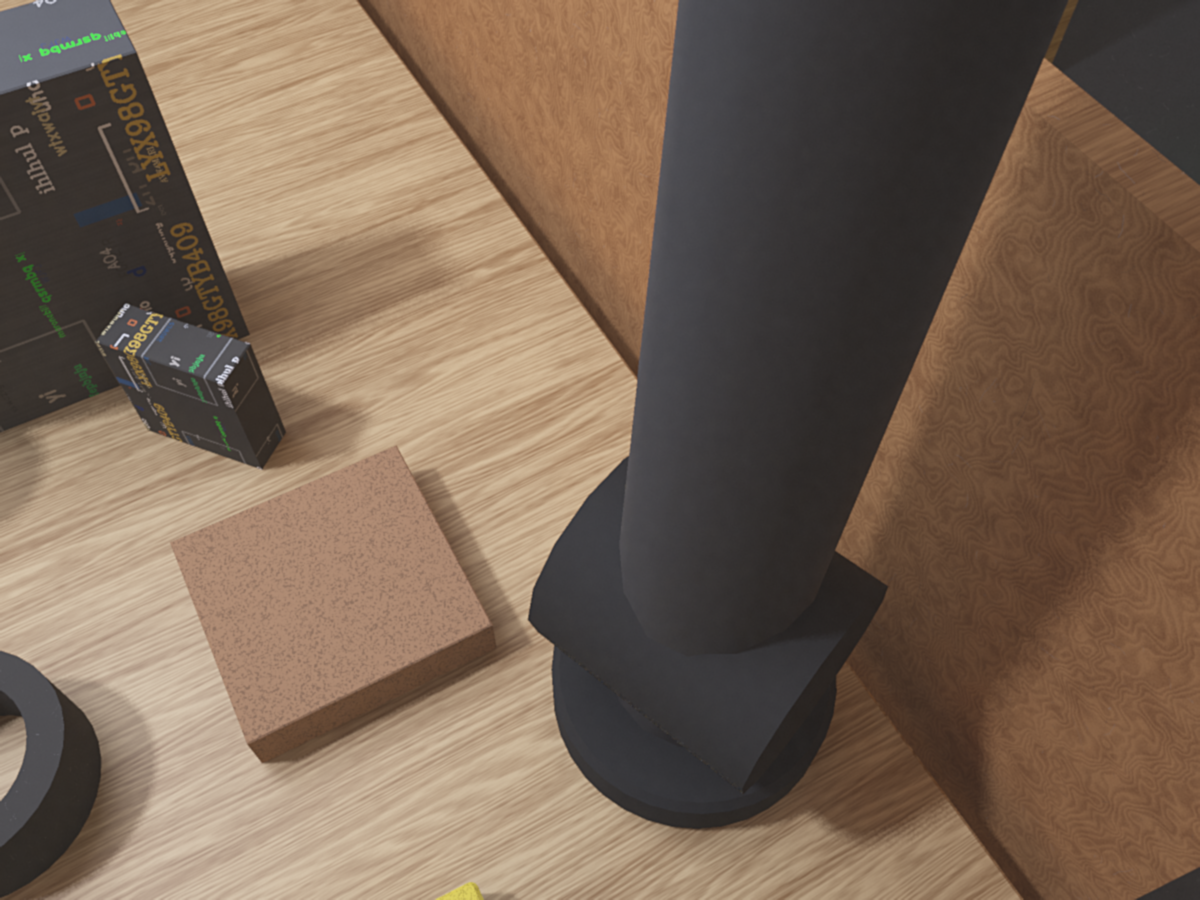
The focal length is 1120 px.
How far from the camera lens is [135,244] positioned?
24.06 inches

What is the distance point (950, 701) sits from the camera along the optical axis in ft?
1.846

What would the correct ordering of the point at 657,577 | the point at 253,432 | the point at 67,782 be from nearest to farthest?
the point at 657,577 → the point at 67,782 → the point at 253,432

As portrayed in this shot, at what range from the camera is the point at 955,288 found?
419 mm

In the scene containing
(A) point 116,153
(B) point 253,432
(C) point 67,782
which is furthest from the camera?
(B) point 253,432

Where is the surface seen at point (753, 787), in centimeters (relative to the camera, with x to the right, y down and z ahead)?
(7.1, 15.7, 52.0)

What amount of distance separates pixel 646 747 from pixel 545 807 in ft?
0.205

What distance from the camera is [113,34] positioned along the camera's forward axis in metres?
0.534

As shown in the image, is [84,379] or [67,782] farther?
[84,379]

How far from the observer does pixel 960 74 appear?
0.223 meters

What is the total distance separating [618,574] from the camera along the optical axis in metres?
0.458

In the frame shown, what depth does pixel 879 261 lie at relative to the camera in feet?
0.865

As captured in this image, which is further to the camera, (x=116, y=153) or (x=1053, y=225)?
(x=116, y=153)

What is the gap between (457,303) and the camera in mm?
724

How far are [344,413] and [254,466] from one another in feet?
0.202

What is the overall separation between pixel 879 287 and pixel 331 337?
0.497 m

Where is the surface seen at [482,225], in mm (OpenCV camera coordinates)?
(-80, -153, 762)

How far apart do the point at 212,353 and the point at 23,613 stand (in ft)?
0.574

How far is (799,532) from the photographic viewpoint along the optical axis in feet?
1.209

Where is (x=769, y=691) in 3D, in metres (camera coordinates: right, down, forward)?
(0.065, 0.093, 0.432)

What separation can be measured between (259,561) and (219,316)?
0.583 ft

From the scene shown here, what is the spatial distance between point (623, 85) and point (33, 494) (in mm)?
406

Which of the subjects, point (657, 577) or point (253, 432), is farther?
point (253, 432)
